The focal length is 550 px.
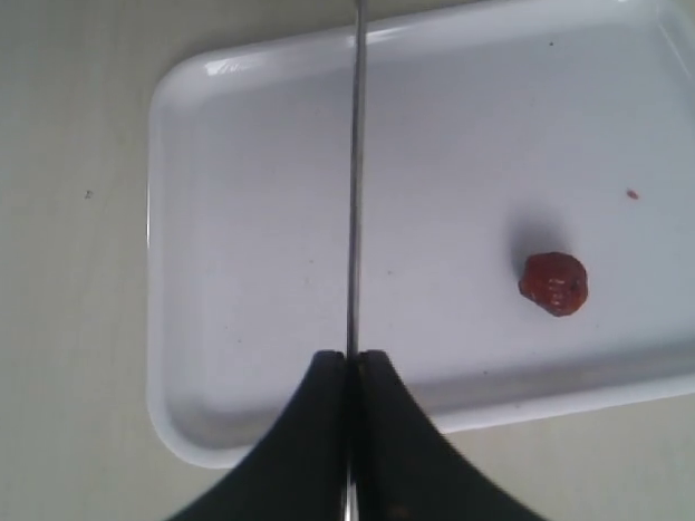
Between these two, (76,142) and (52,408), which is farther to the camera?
(76,142)

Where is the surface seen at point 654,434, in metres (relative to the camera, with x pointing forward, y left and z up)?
(0.207, -0.113, -0.064)

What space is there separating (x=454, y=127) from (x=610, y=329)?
113mm

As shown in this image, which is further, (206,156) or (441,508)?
(206,156)

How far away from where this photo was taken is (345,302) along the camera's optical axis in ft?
0.778

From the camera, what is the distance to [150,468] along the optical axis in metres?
0.223

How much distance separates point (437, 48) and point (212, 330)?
179mm

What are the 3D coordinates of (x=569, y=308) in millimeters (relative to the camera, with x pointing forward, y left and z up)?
(211, -84, -18)

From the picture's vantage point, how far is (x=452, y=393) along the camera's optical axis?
21.8cm

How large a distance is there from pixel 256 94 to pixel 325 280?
110mm

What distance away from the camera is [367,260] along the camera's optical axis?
0.243m

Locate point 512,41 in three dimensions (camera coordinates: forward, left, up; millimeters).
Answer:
(276, -84, 111)

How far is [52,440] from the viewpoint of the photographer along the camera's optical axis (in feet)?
0.758

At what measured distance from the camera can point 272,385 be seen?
22.8cm

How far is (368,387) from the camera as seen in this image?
3.88 inches

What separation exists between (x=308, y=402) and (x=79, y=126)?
10.04 inches

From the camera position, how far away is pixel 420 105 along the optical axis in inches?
10.59

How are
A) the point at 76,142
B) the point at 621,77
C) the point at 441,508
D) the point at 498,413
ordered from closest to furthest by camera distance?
the point at 441,508, the point at 498,413, the point at 621,77, the point at 76,142

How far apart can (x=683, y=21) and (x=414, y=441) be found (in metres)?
0.278

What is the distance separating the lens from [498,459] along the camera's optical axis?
0.688 ft

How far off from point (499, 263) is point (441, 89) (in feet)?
0.311

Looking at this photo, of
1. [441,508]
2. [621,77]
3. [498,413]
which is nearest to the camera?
[441,508]

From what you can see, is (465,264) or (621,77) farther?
(621,77)
